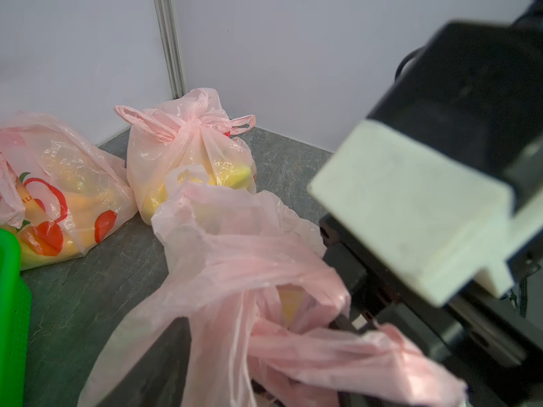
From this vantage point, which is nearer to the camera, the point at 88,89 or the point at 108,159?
the point at 108,159

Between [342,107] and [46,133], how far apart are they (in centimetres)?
59.4

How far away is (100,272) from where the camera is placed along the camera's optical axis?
0.334 m

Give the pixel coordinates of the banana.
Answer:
[291, 301]

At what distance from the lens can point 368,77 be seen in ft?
1.759

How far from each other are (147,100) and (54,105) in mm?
245

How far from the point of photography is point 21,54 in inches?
14.71

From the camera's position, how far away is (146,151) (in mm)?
323

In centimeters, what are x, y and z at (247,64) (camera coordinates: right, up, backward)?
(-6.6, 35.7, -61.7)

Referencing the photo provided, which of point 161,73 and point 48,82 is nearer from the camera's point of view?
point 48,82

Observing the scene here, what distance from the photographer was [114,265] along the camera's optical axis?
344 millimetres

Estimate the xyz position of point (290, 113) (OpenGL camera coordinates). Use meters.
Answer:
(0.052, 0.239, -0.648)

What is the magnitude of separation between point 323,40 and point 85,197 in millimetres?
561

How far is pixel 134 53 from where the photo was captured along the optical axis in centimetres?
57.0

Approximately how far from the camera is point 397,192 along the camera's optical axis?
0.053 metres

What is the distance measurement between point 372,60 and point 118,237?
2.015 ft

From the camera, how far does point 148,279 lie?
33.9cm

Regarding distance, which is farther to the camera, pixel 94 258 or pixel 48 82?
pixel 48 82
